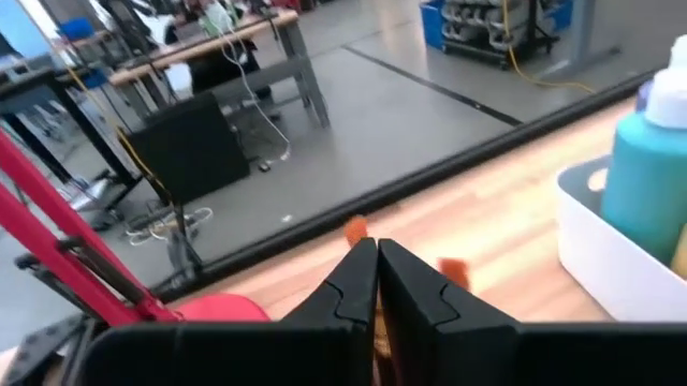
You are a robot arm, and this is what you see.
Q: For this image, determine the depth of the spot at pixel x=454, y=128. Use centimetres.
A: around 221.5cm
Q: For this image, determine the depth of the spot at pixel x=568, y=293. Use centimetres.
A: around 27.4cm
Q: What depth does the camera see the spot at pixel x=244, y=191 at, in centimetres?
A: around 227.0cm
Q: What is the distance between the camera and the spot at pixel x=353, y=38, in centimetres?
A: around 461.5cm
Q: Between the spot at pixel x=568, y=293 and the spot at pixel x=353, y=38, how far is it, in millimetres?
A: around 4861mm
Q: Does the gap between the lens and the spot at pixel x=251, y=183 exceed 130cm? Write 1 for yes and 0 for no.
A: 1
